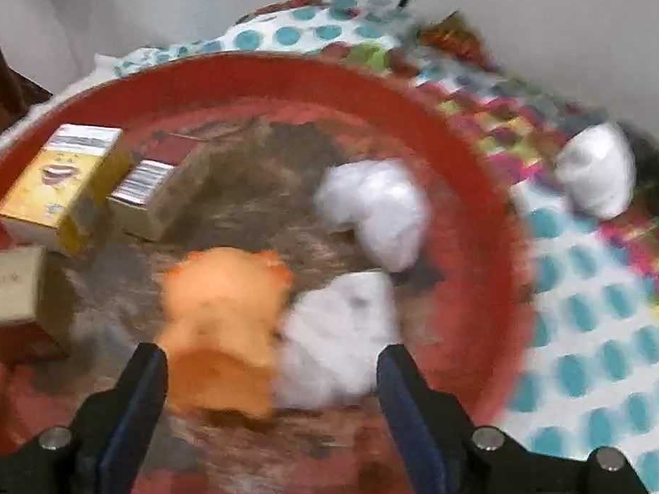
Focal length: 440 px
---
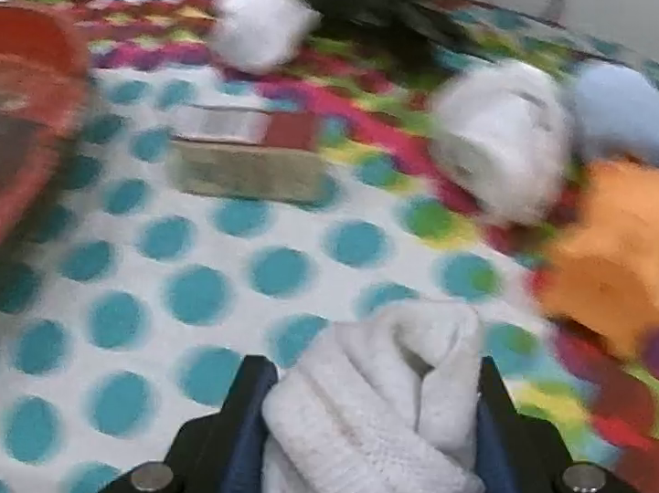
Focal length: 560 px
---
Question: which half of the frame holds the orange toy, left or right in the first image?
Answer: Left.

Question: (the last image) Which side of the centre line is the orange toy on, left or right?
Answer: Right.

